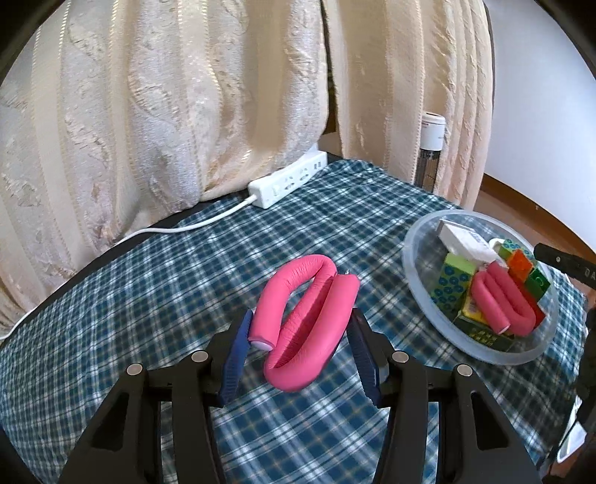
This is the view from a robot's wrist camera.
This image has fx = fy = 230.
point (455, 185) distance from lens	39.0 inches
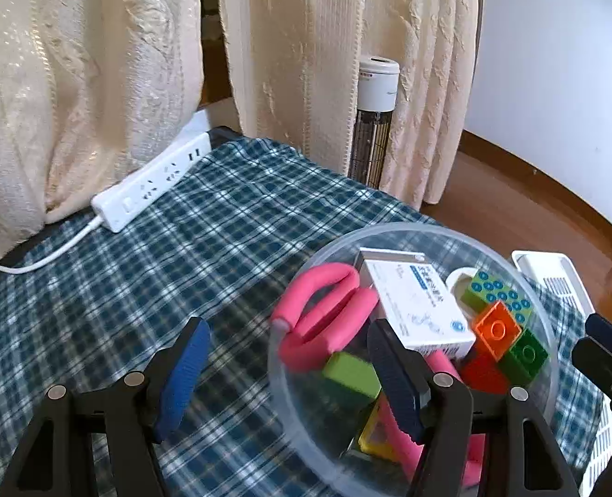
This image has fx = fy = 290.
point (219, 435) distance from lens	5.9 inches
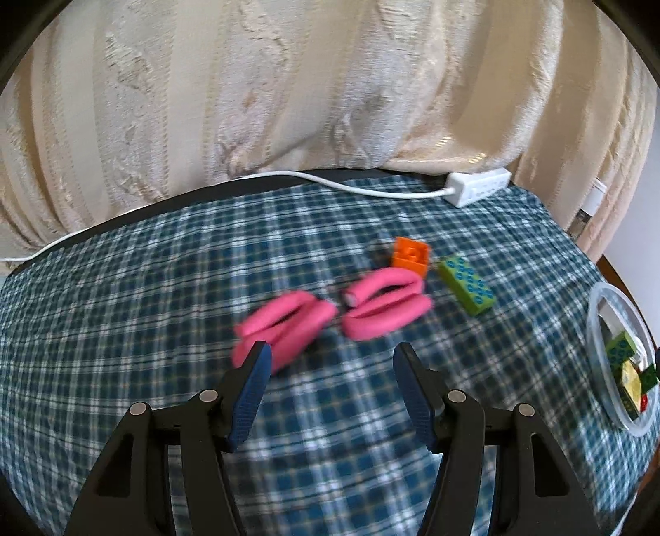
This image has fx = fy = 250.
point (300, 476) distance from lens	4.7 inches
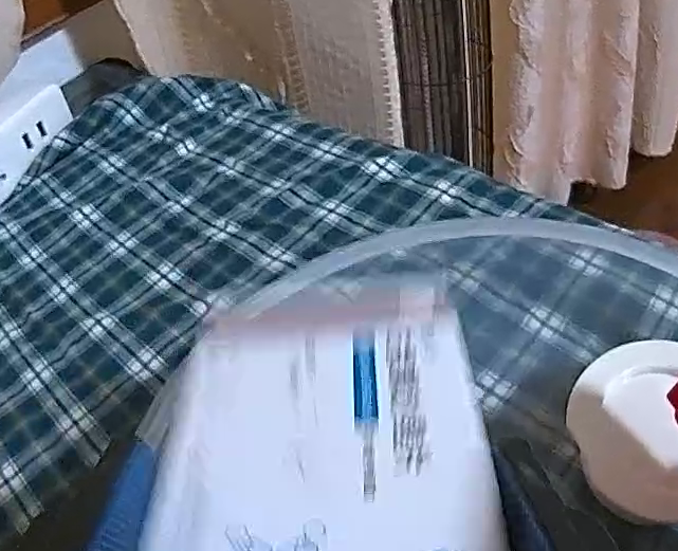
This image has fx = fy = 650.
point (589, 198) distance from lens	52.9 inches
